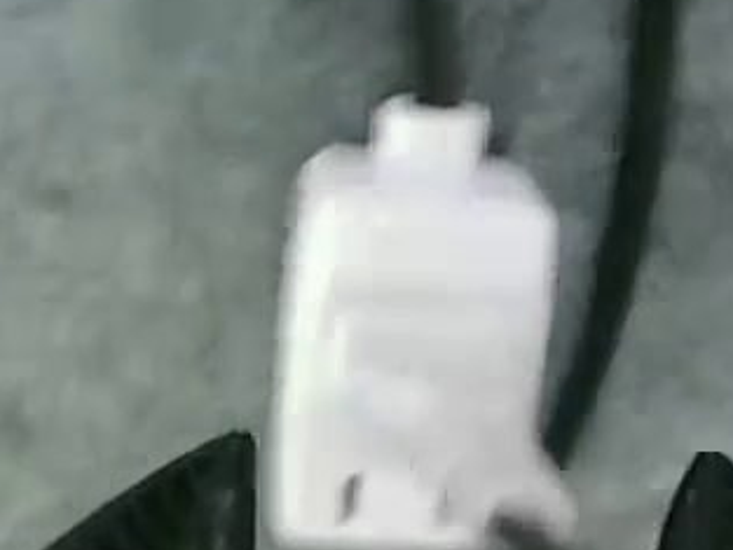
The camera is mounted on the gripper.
### How far away from the viewer does the spot at pixel (52, 270) sit?
roughly 0.151m

### Report the depth value at the spot at pixel (174, 382).
roughly 0.159m

### Let me check the distance from the spot at pixel (52, 270) to the spot at pixel (207, 66).
roughly 0.038m

### Quick check: how far is the spot at pixel (338, 29) from the spot at pixel (715, 342)?
roughly 0.072m

### What's the range from the camera to the spot at pixel (251, 26)?
roughly 0.137m

